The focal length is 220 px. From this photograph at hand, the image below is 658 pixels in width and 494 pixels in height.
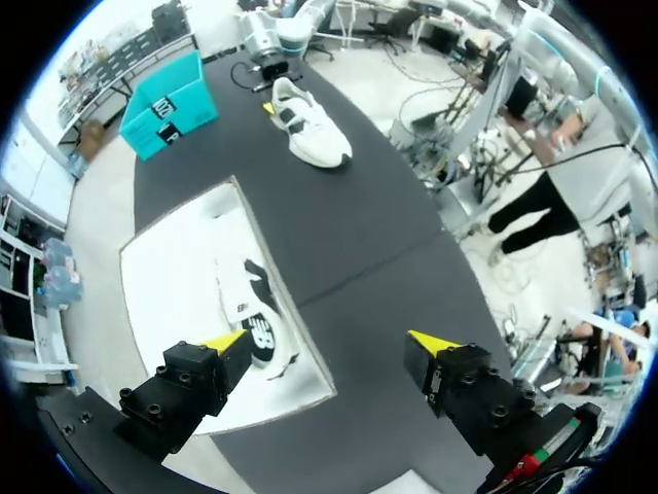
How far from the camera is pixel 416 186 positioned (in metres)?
0.470

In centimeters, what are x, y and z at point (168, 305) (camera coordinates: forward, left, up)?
(30.1, 29.0, -9.2)

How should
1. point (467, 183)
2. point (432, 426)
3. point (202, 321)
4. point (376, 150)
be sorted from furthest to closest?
1. point (467, 183)
2. point (376, 150)
3. point (432, 426)
4. point (202, 321)

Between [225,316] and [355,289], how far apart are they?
23.0 cm

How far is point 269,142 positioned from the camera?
47.6 centimetres

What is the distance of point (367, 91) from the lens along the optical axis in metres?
1.674

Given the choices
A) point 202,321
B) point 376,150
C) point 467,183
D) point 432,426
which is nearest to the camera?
point 202,321

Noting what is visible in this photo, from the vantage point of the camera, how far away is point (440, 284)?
0.408 meters

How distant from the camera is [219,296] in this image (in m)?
0.300

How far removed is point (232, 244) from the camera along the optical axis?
32.9 cm

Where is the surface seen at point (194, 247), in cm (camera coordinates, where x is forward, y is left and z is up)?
(32.4, 23.5, 1.0)

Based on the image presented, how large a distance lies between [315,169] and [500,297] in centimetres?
155.3

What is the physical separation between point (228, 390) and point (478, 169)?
4.889ft

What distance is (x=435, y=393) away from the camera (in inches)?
2.77

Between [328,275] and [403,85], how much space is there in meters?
2.494

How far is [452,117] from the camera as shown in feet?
3.919

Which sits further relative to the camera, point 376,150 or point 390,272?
point 376,150

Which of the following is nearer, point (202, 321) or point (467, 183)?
point (202, 321)

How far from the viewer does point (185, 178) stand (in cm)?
43.6

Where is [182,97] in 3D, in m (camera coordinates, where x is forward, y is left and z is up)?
(0.359, 0.392, 0.413)

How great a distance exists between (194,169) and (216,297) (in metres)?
0.359

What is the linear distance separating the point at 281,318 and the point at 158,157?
1.974 ft

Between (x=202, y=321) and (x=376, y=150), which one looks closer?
(x=202, y=321)
